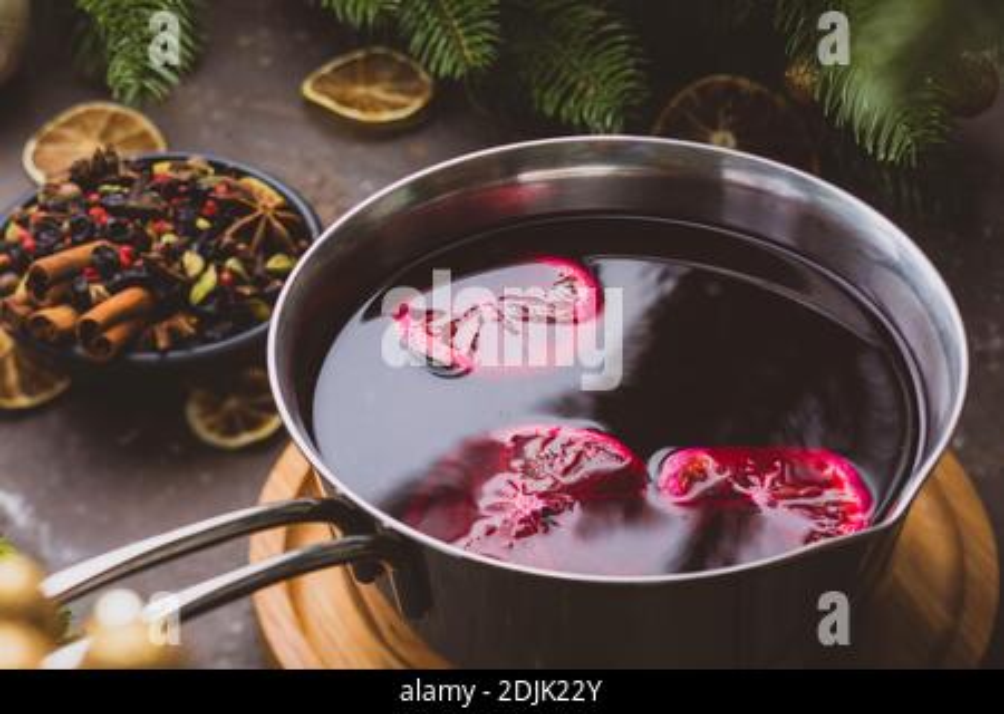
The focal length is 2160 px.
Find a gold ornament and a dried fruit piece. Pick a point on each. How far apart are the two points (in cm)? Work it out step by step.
Gold ornament: pixel (126, 637), depth: about 48.5 cm
Dried fruit piece: pixel (770, 485), depth: about 55.8 cm
Gap across the image: about 15.7 cm
Depth gap = 55.8 - 48.5 = 7.3 cm
Distance = sqrt(gap across the image^2 + depth gap^2) = sqrt(15.7^2 + 7.3^2) = 17.3 cm
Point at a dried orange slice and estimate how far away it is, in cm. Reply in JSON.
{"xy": [739, 119], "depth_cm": 74.1}
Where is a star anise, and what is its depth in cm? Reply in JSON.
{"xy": [262, 217], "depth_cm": 70.1}
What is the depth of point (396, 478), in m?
0.569
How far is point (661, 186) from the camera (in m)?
0.611
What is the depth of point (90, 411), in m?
0.707
